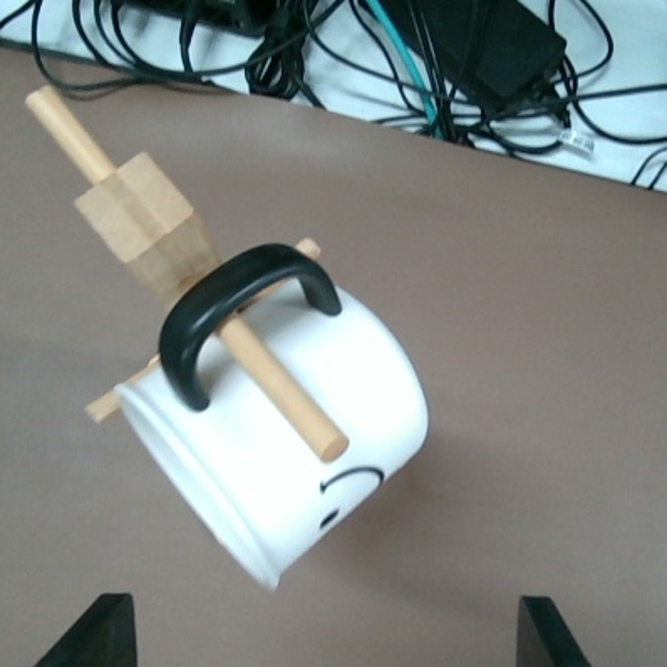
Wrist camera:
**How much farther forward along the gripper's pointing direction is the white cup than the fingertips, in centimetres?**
4.7 cm.

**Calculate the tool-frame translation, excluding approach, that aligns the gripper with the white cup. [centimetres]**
Left: 3.1 cm, up: 3.4 cm.

